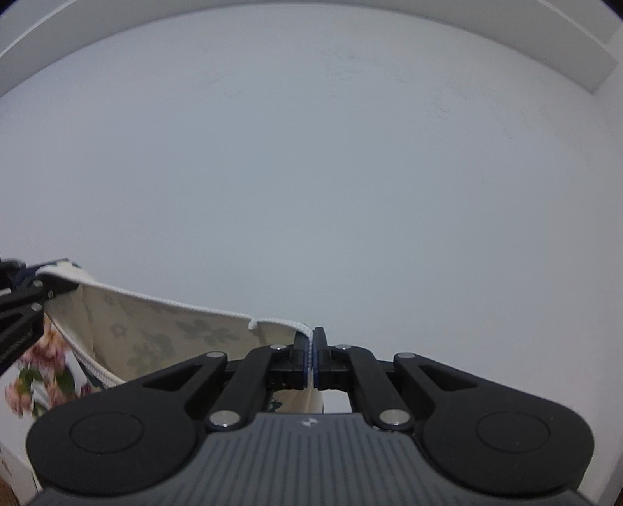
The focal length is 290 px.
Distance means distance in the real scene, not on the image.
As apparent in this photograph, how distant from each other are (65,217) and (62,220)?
1.1cm

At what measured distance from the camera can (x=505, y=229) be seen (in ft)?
1.831

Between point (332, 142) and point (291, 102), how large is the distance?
0.148 meters

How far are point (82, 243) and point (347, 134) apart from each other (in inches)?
27.37

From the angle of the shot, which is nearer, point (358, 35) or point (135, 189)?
point (135, 189)

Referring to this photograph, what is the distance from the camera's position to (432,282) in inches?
21.34

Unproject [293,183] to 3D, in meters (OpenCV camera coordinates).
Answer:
(-0.036, -0.162, 0.577)

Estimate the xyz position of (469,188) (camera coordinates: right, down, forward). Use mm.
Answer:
(358, -170, 577)

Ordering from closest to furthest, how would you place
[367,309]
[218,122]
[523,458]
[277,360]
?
[523,458], [277,360], [367,309], [218,122]

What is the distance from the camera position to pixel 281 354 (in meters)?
0.102

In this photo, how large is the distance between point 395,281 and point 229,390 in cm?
51.1

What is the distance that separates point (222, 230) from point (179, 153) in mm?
228

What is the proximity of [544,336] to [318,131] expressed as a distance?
0.706 m

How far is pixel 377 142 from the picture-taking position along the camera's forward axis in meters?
0.593

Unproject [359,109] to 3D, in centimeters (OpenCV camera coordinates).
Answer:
(11.4, -36.1, 60.8)

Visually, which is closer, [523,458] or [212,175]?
[523,458]

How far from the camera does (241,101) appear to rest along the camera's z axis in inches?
23.95

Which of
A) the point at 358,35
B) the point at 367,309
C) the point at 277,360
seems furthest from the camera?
the point at 358,35

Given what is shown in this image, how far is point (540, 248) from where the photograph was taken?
1.796 feet

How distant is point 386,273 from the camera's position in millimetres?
547

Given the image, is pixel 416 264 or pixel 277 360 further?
pixel 416 264

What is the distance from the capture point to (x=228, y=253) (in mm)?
555

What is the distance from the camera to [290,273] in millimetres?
549
